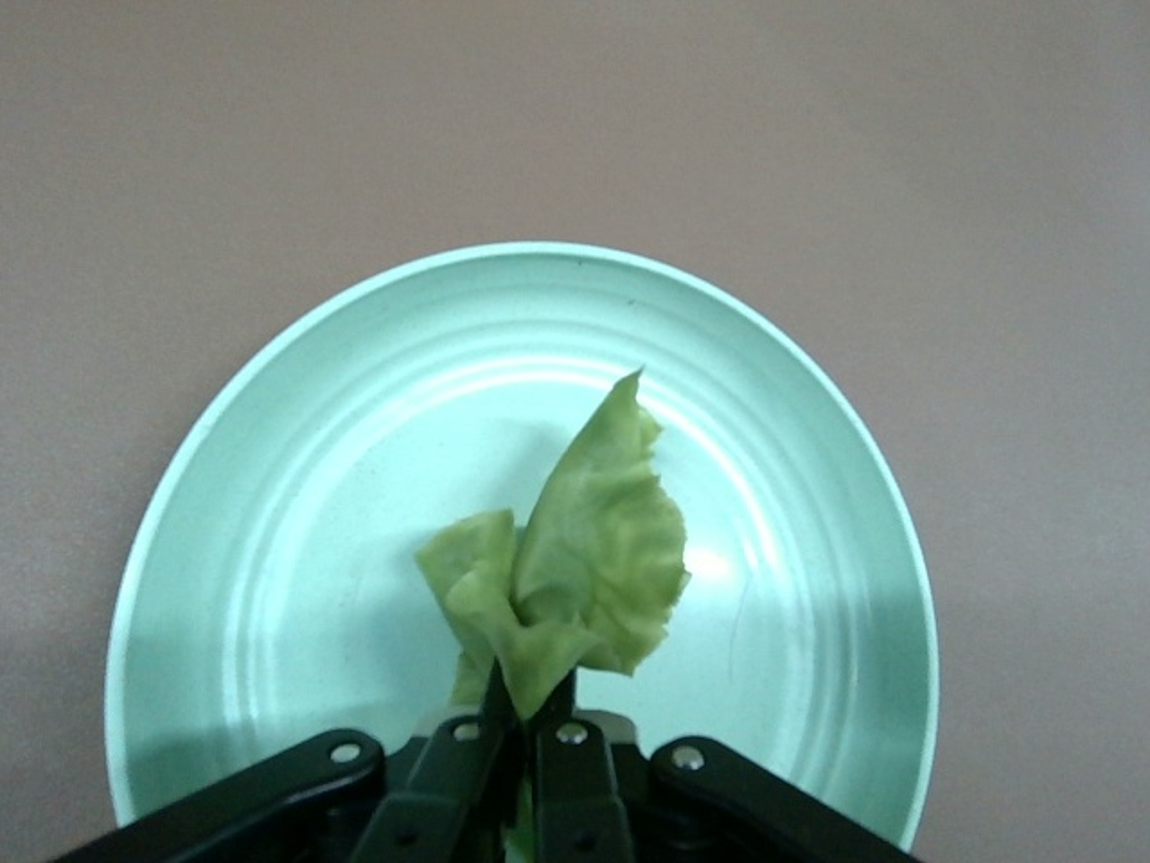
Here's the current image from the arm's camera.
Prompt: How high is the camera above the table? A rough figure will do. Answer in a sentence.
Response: It's 18 cm up.

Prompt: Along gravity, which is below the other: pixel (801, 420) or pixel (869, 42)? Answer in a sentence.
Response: Pixel (869, 42) is lower.

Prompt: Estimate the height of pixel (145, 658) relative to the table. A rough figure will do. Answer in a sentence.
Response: Its height is 2 cm.

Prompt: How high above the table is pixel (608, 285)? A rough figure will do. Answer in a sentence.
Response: It's 2 cm up.

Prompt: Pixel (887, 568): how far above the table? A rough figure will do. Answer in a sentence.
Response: Its height is 2 cm.

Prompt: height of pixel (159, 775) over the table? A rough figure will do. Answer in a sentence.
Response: It's 2 cm up.

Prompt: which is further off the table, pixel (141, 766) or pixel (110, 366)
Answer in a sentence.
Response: It's pixel (141, 766).

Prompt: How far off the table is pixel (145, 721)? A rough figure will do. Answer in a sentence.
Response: It's 2 cm up.

